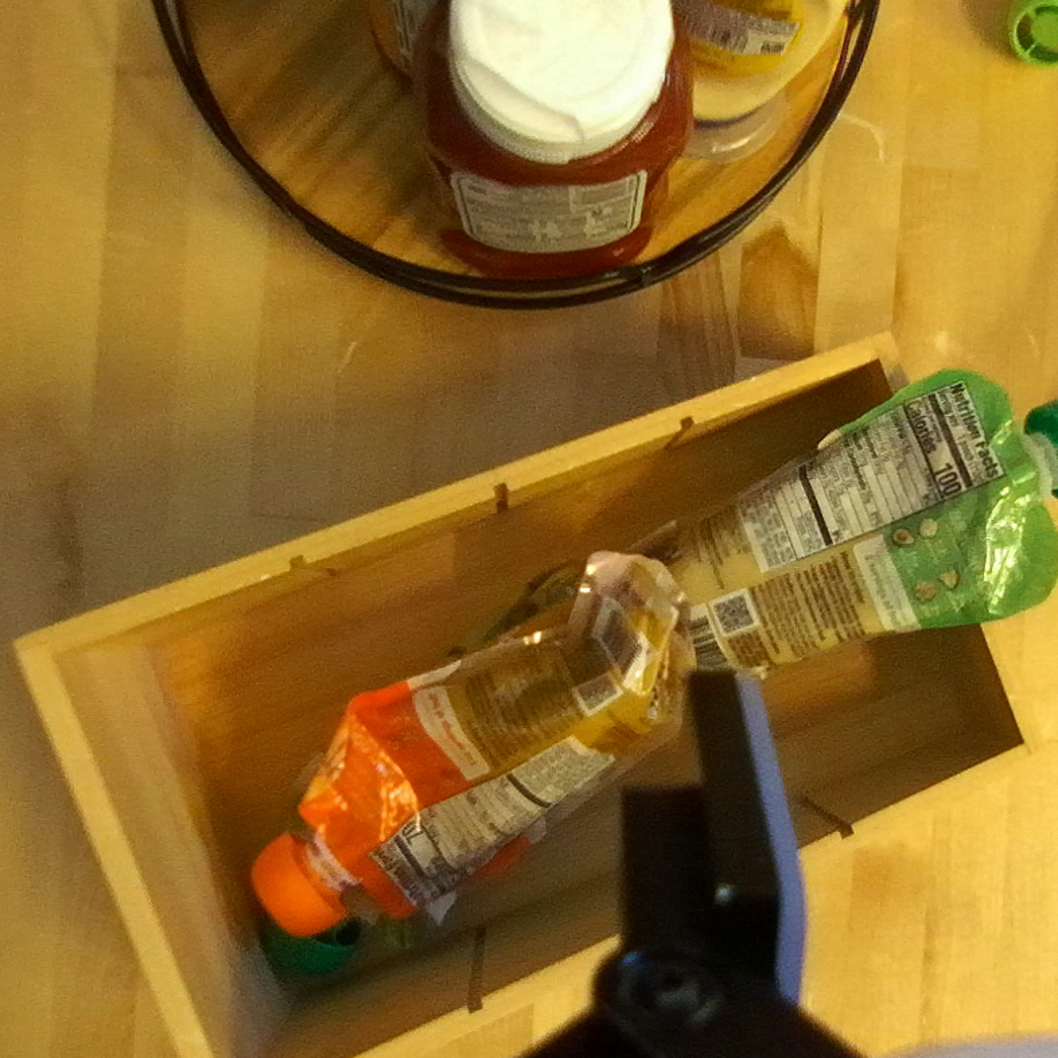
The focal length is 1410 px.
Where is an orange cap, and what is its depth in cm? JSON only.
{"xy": [300, 903], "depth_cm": 42.8}
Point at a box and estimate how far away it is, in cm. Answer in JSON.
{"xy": [193, 681], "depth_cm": 48.5}
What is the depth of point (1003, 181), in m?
0.512
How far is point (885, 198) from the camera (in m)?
0.510
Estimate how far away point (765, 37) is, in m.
0.380
